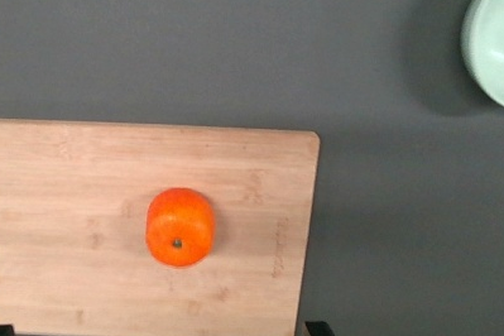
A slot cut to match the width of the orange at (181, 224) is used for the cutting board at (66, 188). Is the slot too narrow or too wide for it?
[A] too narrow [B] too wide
A
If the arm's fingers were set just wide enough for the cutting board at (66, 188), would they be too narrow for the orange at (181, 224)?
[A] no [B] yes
A
